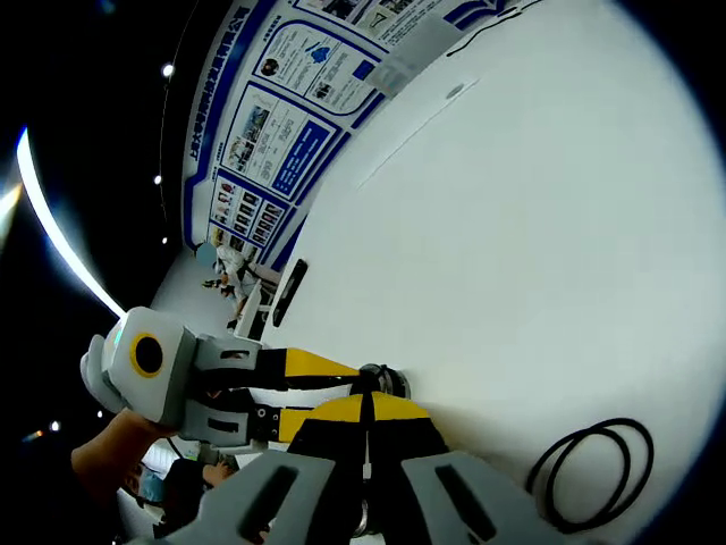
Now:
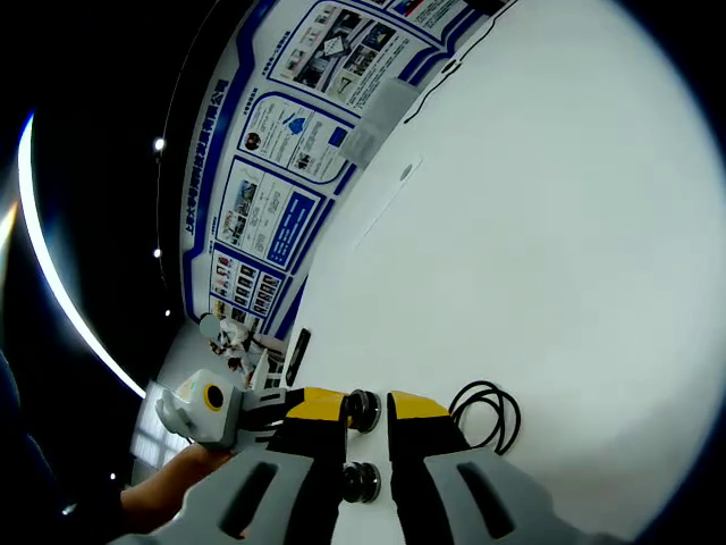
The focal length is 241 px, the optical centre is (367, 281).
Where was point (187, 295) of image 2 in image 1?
[186, 223]
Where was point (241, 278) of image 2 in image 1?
[242, 206]
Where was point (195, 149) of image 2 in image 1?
[207, 74]
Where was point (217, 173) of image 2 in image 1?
[228, 98]
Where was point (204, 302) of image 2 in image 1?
[203, 230]
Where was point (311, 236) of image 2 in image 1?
[321, 167]
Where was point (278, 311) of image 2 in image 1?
[277, 241]
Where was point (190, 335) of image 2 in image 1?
[187, 262]
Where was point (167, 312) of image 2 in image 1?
[164, 240]
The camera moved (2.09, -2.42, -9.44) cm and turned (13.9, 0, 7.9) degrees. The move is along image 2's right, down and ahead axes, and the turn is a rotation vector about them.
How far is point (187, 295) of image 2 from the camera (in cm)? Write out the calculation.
In image 1: (186, 223)
Lens distortion: too large to triangulate
Depth by eye ≈ 316.3 cm
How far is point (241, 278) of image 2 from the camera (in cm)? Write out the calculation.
In image 1: (242, 206)
Lens distortion: too large to triangulate
Depth by eye ≈ 287.3 cm
